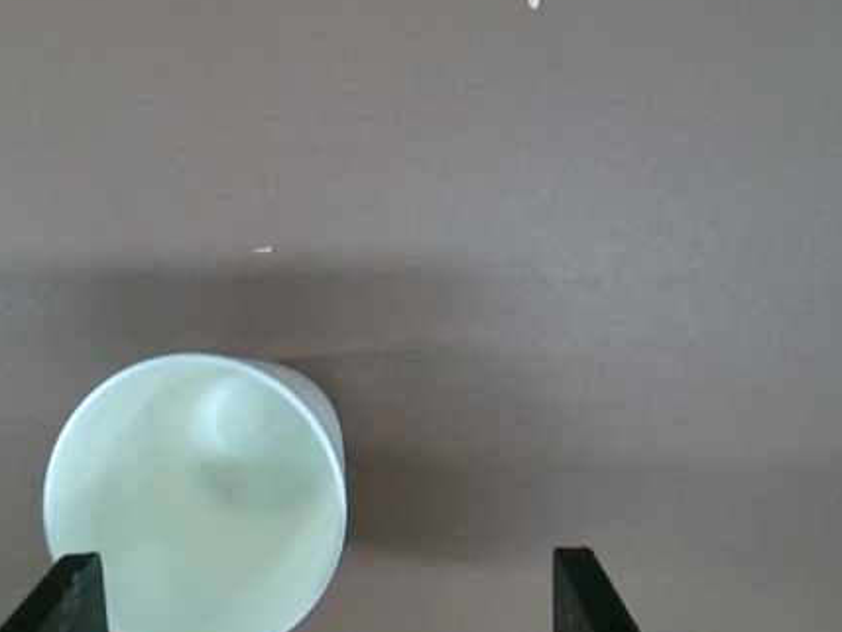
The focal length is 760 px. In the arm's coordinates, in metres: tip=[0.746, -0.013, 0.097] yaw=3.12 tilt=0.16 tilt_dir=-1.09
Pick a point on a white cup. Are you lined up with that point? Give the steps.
White cup: pixel (197, 506)
Where the gripper would land: (343, 524)
Gap right in the picture ≈ -0.054 m
Gap up in the picture ≈ -0.009 m, after correcting for the viewing angle (in raw pixels, the point is above the landing spot)
Picture right, in the arm's axes = (cos(yaw), sin(yaw)) = (cos(3.12), sin(3.12)) = (-1.000, 0.022)
Picture up, in the arm's axes = (-sin(yaw), cos(yaw)) = (-0.022, -1.000)
Move = gap right × picture right + gap up × picture up = -0.054 × (-1.000, 0.022) + (-0.009) × (-0.022, -1.000) = (0.054, 0.008) m
Target = tip + move = (0.746, -0.013) + (0.054, 0.008) = (0.800, -0.005) m
Length of the move = √(0.054² + 0.008²) = 0.055 m
Lined up (within 0.02 m)? 0.055 ≥ 0.02, so no
